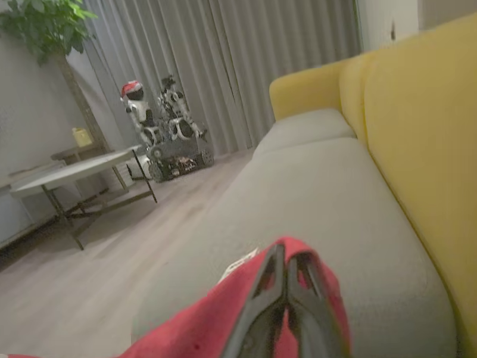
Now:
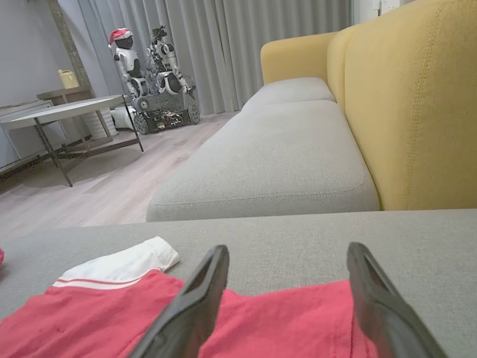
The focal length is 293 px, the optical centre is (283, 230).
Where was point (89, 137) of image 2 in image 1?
[106, 190]
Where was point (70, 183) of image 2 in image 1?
[81, 246]
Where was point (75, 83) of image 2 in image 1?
[88, 140]
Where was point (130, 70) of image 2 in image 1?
[142, 121]
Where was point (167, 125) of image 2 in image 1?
[181, 171]
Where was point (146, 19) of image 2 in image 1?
[155, 69]
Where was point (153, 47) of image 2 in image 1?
[163, 96]
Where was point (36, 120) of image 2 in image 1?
[43, 187]
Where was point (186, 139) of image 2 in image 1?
[200, 185]
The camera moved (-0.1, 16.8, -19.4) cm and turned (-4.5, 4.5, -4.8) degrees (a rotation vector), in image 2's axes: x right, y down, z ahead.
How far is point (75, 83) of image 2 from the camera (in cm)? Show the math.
Match in image 1: (88, 140)
Lens distortion: too large to triangulate
Depth ≈ 269.9 cm
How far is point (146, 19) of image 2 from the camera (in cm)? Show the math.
Match in image 1: (155, 69)
Lens distortion: too large to triangulate
Depth ≈ 324.3 cm
